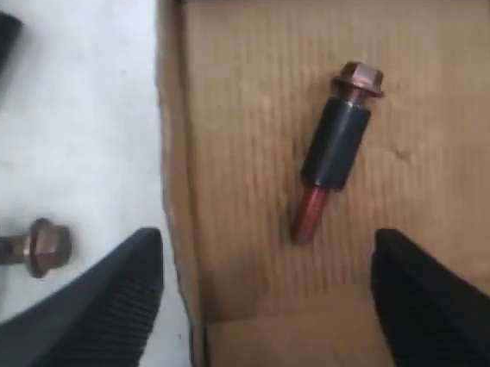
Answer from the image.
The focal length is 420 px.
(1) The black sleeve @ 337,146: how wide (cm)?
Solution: 1.7
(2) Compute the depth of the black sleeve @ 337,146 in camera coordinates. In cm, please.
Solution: 15.7
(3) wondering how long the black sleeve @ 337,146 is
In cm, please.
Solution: 3.3
